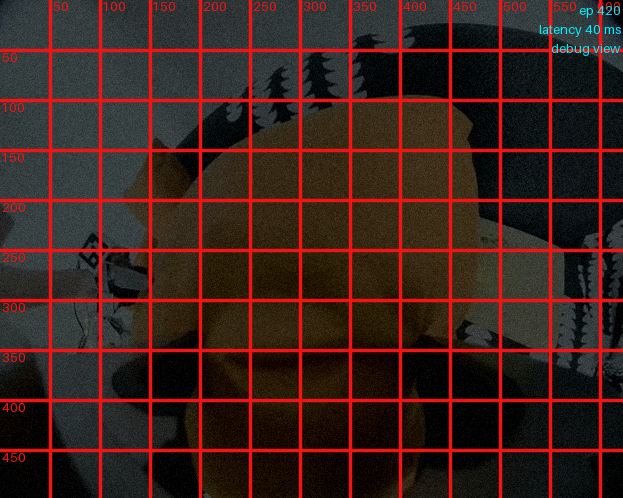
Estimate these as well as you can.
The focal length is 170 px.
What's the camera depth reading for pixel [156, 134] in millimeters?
364 mm.
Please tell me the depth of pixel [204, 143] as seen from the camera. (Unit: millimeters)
323 mm.
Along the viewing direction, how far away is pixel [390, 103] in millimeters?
120 mm.
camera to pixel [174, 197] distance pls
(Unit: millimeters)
378 mm.
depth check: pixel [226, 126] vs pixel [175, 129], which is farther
Pixel [175, 129].
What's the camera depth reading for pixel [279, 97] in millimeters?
205 mm.
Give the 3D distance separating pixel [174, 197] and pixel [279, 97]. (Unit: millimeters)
374 mm.
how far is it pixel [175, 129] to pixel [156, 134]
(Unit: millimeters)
106 mm.
